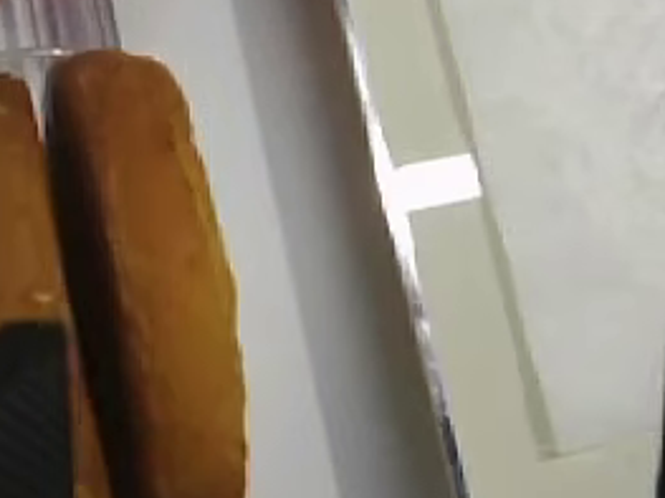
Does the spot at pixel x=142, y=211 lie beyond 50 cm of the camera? no
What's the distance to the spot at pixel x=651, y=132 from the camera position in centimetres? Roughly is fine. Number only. 33
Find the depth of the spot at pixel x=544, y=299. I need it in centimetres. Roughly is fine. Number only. 31
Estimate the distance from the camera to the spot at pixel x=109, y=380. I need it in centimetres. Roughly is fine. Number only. 20
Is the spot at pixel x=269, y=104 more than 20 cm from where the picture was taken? yes
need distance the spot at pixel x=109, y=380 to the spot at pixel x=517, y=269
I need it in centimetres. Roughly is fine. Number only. 14
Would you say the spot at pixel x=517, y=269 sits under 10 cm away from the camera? no
